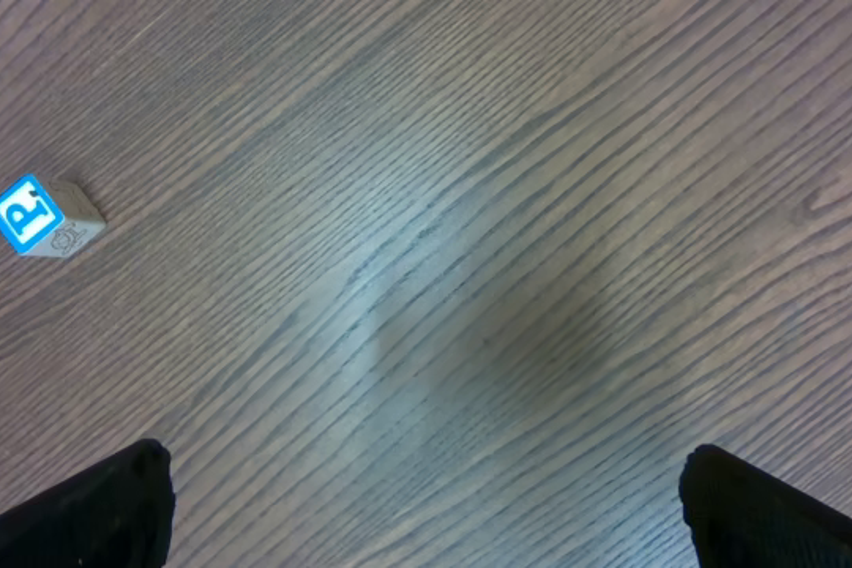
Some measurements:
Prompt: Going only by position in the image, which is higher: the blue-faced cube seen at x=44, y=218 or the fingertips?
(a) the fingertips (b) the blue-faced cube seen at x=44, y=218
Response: (b) the blue-faced cube seen at x=44, y=218

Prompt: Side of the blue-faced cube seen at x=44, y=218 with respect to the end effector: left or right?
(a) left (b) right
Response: (a) left

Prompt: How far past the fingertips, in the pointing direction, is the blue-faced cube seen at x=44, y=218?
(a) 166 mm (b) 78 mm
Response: (a) 166 mm

